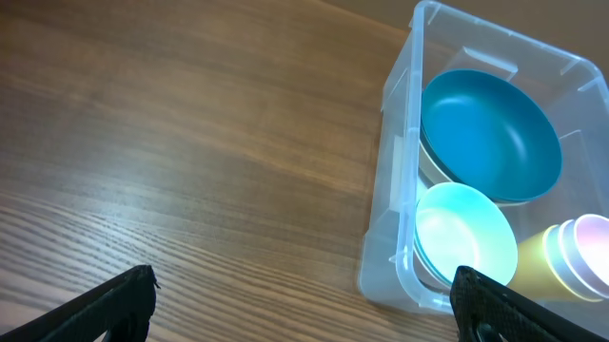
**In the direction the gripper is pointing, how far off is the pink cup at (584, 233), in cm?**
16.5 cm

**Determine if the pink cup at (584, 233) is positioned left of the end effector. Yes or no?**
no

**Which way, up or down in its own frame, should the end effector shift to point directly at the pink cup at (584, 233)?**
down

